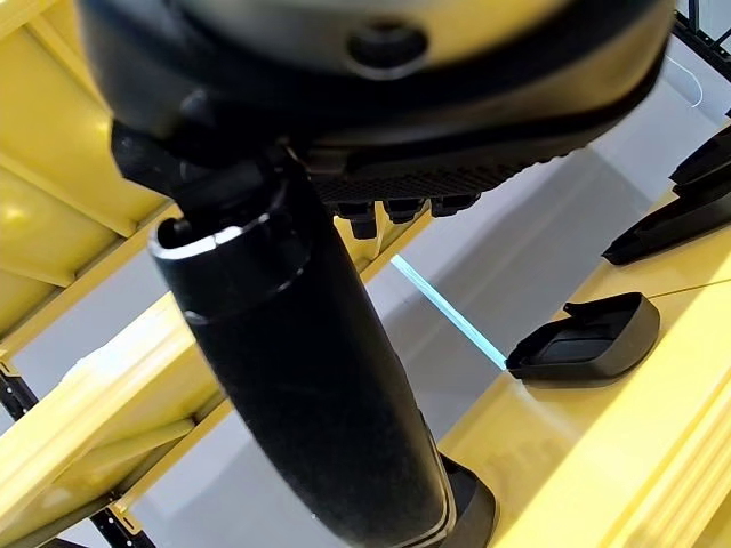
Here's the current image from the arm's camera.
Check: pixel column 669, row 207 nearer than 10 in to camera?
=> No
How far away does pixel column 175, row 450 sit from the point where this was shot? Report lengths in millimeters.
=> ~628 mm
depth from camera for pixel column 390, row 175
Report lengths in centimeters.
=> ~6.5 cm
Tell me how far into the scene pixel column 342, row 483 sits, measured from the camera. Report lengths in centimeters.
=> ~6.7 cm
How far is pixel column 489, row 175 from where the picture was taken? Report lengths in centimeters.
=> ~7.0 cm
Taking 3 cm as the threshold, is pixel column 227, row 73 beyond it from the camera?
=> Yes
